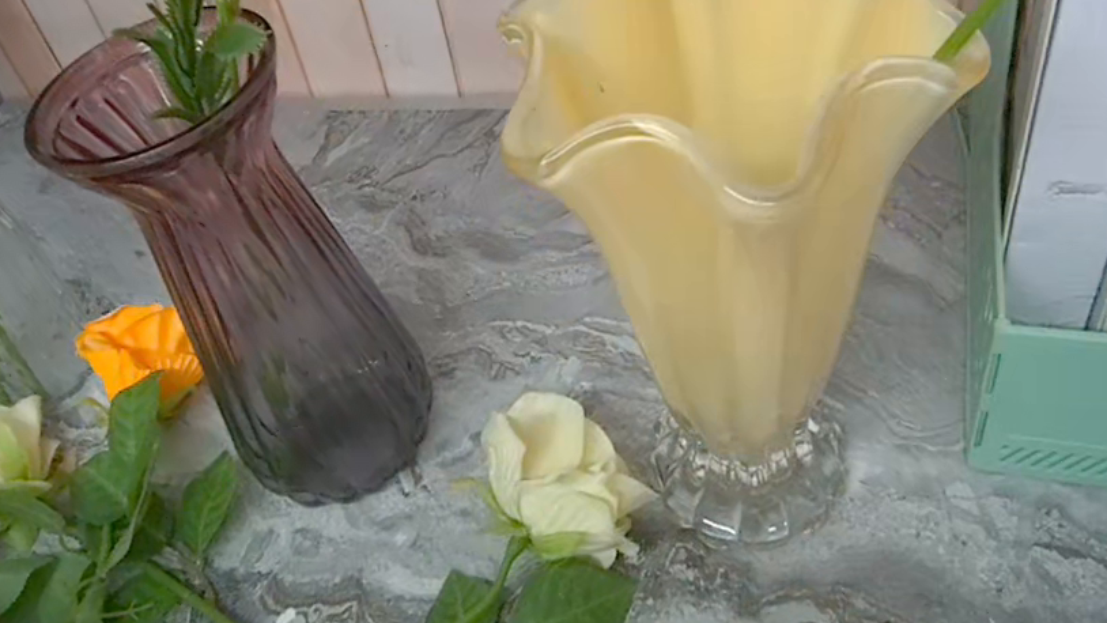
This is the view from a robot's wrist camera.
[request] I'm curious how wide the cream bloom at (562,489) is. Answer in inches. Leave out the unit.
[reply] 2.1
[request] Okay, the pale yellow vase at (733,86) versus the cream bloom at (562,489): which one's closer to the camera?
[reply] pale yellow vase
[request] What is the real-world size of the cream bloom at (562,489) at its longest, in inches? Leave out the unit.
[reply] 3.2
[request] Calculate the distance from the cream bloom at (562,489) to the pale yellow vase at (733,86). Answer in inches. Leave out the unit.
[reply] 6.8
